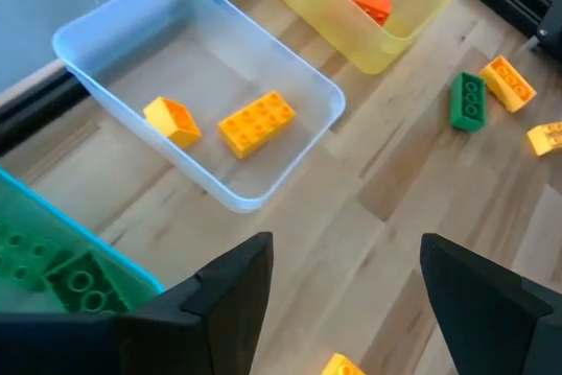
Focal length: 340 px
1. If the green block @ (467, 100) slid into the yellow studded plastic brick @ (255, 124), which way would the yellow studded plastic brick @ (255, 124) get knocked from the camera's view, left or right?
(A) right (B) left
(B) left
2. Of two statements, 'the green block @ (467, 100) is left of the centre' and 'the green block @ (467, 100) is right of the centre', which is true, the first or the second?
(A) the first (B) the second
(B) the second
